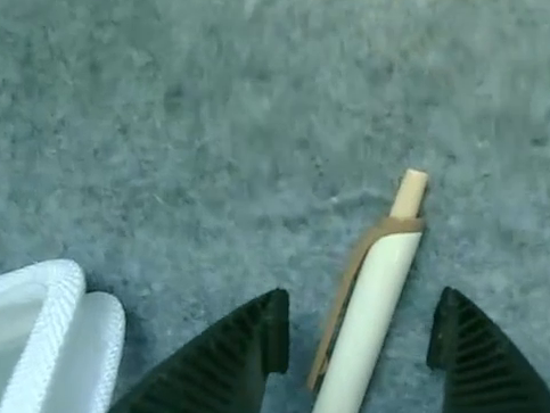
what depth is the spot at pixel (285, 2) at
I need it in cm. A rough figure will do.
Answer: Approximately 13 cm.
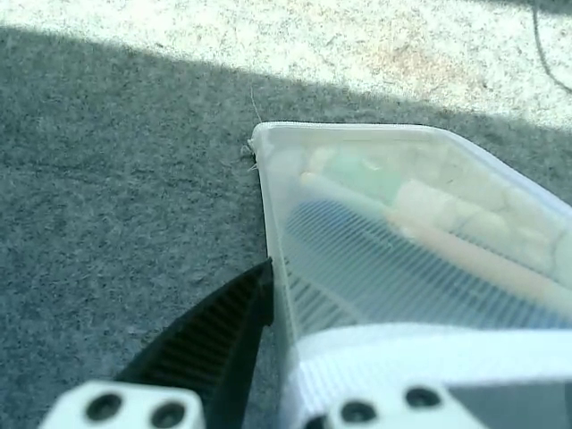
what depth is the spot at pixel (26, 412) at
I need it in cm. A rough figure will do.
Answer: Approximately 25 cm.
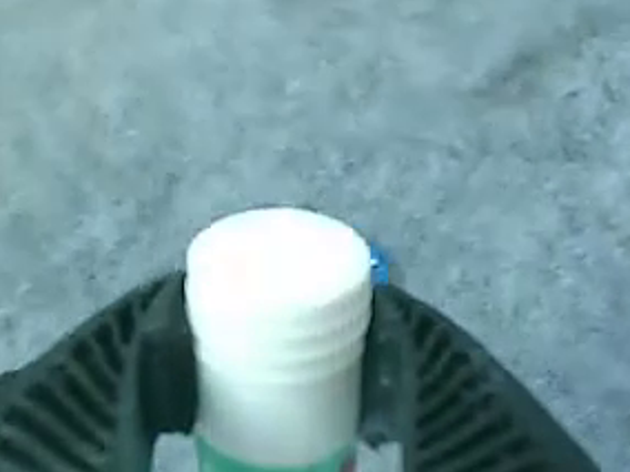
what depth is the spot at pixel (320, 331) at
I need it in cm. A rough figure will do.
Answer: Approximately 11 cm.
